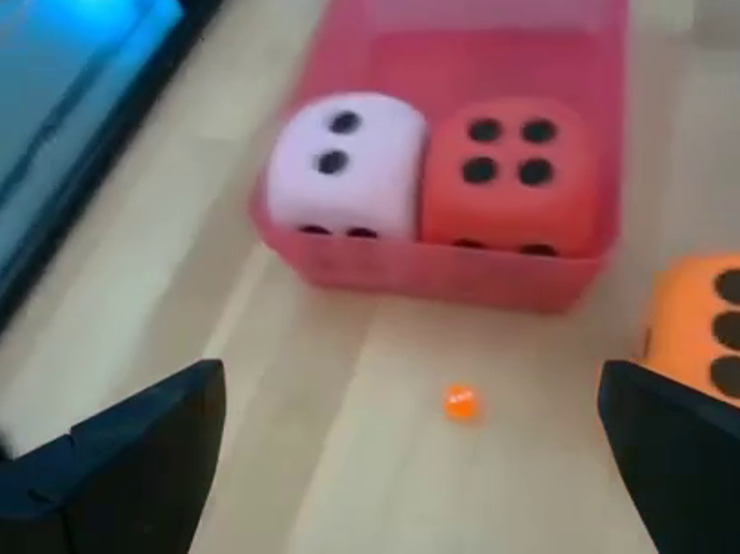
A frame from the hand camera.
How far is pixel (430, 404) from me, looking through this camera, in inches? Approx. 12.0 in.
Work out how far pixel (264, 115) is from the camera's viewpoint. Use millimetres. Approx. 437 mm.
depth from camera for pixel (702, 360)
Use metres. Approx. 0.217 m.
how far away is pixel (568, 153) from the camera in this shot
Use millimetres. Approx. 276 mm.
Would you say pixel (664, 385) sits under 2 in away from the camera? No.
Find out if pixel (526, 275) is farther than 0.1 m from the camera Yes.
